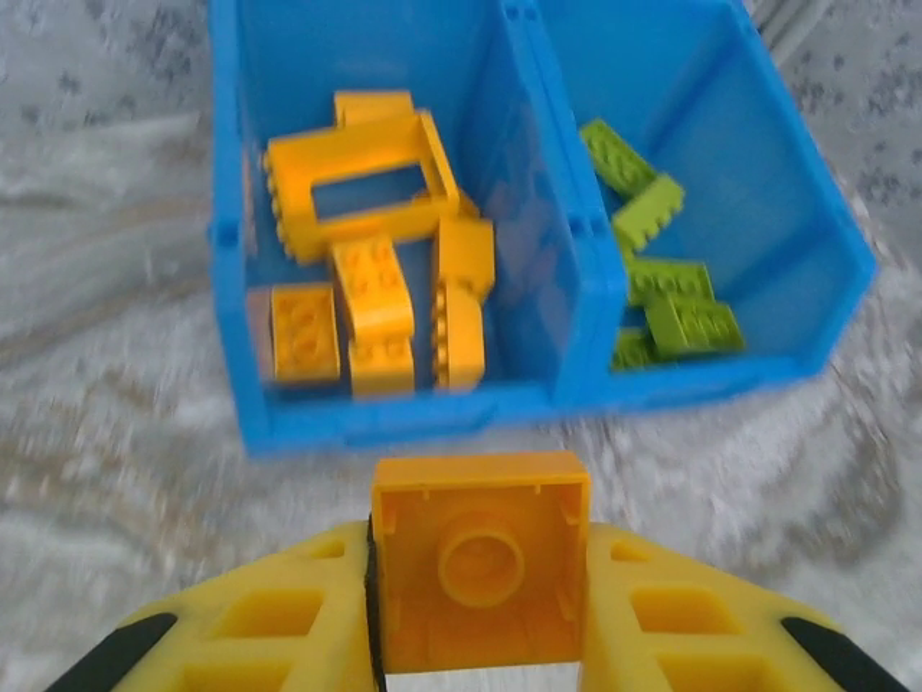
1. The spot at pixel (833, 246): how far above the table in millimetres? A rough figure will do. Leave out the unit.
104
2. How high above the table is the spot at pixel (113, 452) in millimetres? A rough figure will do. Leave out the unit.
0
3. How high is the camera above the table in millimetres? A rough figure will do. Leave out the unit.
301
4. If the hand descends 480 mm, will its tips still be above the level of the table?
No
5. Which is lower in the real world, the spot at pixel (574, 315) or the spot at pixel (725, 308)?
spot at pixel (725, 308)
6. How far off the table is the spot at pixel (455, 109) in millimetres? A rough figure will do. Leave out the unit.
28
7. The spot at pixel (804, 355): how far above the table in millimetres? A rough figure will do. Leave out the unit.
62
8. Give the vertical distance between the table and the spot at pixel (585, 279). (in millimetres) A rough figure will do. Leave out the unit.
112
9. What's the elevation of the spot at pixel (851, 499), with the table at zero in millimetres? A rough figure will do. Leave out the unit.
0
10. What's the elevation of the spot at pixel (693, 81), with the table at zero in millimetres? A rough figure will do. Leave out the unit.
67
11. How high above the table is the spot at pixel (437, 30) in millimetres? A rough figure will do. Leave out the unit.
81
